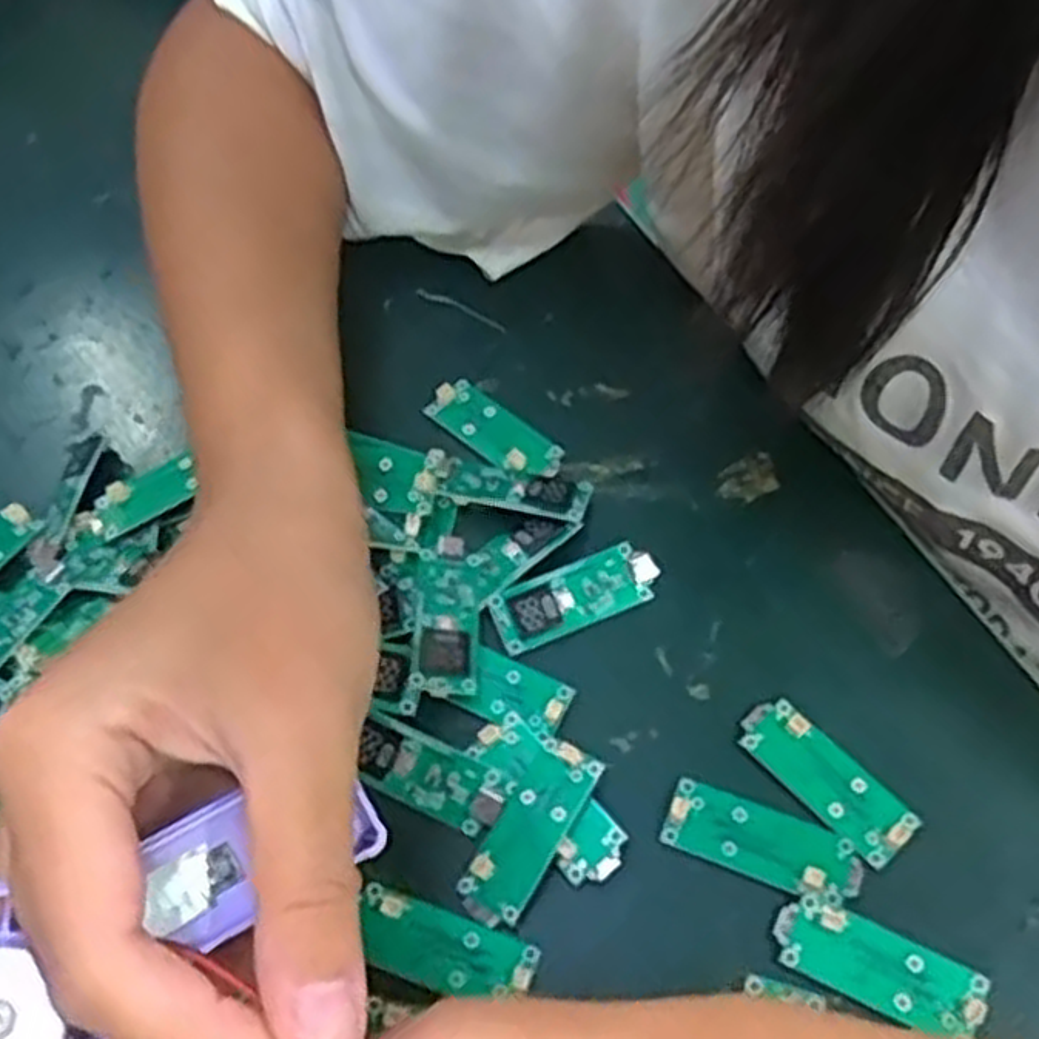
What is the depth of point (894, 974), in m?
0.271
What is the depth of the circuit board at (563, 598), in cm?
32.9
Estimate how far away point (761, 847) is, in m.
0.287
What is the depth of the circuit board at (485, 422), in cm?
36.4
